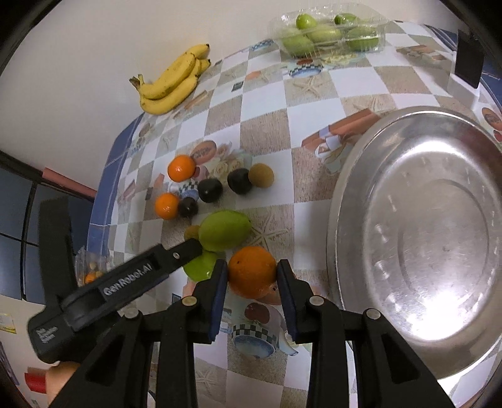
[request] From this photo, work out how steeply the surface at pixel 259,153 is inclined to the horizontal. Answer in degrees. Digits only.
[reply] 0
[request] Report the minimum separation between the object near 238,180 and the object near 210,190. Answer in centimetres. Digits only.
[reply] 1.8
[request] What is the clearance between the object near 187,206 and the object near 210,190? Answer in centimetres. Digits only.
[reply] 1.8
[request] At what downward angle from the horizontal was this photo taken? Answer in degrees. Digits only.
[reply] 56
